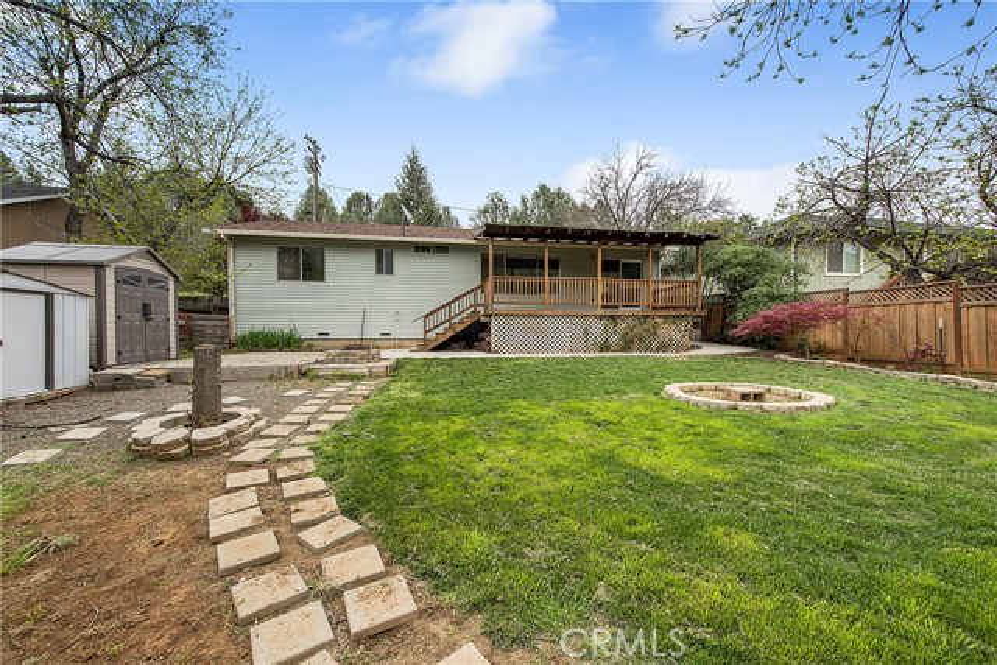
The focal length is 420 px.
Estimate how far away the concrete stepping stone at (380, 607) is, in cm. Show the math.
Opposite edges: (346, 619), (413, 597)
Actual size ~ 26.9 cm
Size in pixels = sqrt((413 - 346)**2 + (619 - 597)**2) = 71 px
Depth = focal length * actual size / size in pixels = 420 * 26.9 / 71 = 159.1 cm
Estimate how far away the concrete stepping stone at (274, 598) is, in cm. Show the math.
Opposite edges: (233, 607), (304, 580)
Actual size ~ 30.3 cm
Size in pixels = sqrt((304 - 233)**2 + (607 - 580)**2) = 76 px
Depth = focal length * actual size / size in pixels = 420 * 30.3 / 76 = 167.4 cm
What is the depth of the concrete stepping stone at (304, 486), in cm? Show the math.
Opposite edges: (281, 492), (326, 484)
Actual size ~ 28.8 cm
Size in pixels = sqrt((326 - 281)**2 + (492 - 484)**2) = 46 px
Depth = focal length * actual size / size in pixels = 420 * 28.8 / 46 = 263.0 cm
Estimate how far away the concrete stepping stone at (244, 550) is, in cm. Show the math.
Opposite edges: (216, 561), (278, 542)
Actual size ~ 30.6 cm
Size in pixels = sqrt((278 - 216)**2 + (561 - 542)**2) = 65 px
Depth = focal length * actual size / size in pixels = 420 * 30.6 / 65 = 197.7 cm
